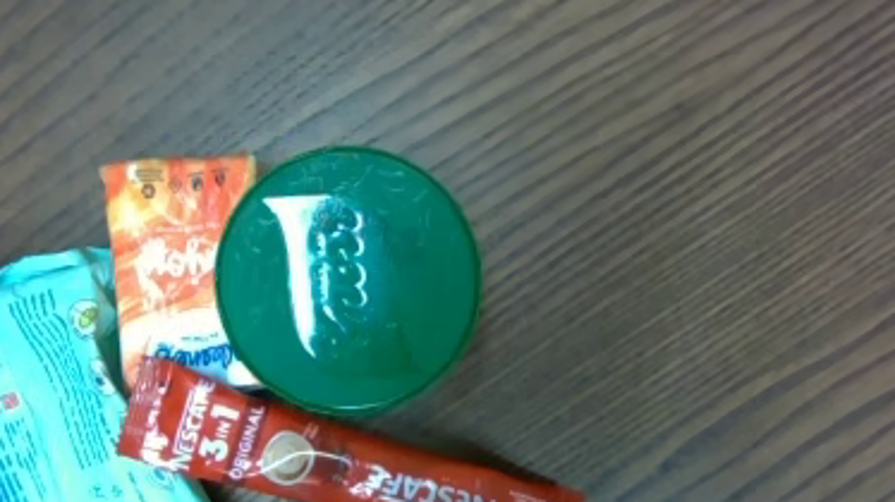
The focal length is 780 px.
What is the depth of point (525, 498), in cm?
26.5
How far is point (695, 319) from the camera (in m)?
0.268
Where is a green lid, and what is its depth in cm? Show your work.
Location: (350, 256)
Endpoints: (216, 280), (479, 280)
Size in pixels = 479 - 216 = 263 px
Actual size ≈ 6.4 cm
Depth = focal length · actual size / size in pixels = 780 · 6.4 / 263 = 19.0 cm
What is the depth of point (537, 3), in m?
0.264
